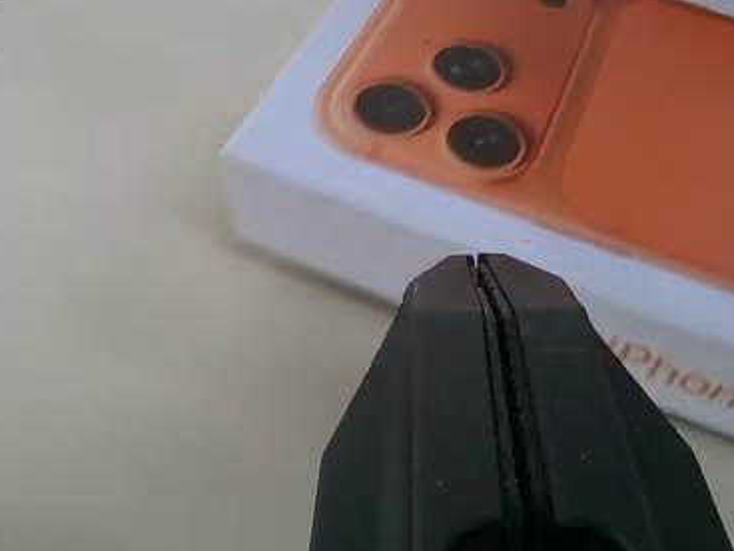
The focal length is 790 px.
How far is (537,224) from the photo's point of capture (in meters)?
0.139

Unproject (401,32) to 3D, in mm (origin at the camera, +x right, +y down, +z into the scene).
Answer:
(8, -53, 166)

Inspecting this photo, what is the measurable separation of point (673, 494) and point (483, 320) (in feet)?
0.076

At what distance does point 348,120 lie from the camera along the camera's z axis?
0.151 metres

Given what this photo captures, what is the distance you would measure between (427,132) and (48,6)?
0.510 feet

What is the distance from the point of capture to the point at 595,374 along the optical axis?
0.228 feet

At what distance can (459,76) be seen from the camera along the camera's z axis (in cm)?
15.9

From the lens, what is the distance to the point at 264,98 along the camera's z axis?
15.4 cm

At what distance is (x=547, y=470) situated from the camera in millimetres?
61

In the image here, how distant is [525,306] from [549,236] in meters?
0.063

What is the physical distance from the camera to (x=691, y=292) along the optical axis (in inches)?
5.18

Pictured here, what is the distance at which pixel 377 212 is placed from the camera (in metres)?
0.141

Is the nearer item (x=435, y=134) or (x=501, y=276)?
(x=501, y=276)

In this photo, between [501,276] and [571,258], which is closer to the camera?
[501,276]

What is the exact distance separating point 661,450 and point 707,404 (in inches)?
3.34

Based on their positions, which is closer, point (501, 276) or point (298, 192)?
point (501, 276)

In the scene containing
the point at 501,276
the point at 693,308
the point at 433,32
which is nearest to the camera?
the point at 501,276

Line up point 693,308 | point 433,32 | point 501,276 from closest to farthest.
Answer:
1. point 501,276
2. point 693,308
3. point 433,32

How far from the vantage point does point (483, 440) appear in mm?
63

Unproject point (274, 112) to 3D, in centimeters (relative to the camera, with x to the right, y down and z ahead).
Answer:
(-1.8, -3.2, 15.2)

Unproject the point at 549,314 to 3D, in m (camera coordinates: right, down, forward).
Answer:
(0.018, 0.004, 0.076)
